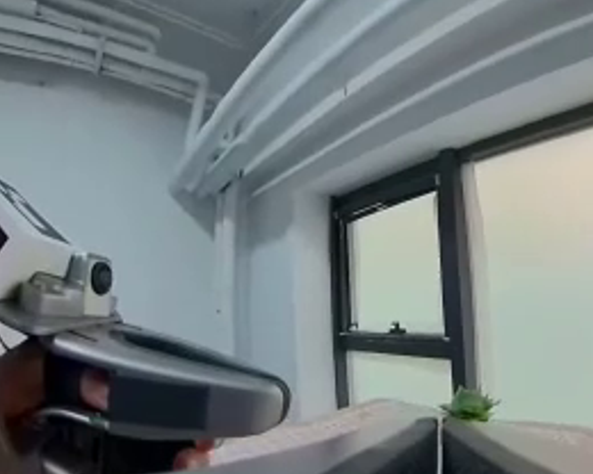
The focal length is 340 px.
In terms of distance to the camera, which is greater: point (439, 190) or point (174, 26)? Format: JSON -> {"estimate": "point (174, 26)"}
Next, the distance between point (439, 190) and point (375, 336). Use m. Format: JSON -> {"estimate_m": 0.9}
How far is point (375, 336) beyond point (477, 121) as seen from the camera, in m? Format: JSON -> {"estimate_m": 0.7}
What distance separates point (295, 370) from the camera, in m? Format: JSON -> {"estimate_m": 2.0}
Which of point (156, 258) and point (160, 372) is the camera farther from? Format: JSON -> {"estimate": "point (156, 258)"}
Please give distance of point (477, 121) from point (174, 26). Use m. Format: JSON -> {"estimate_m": 2.6}
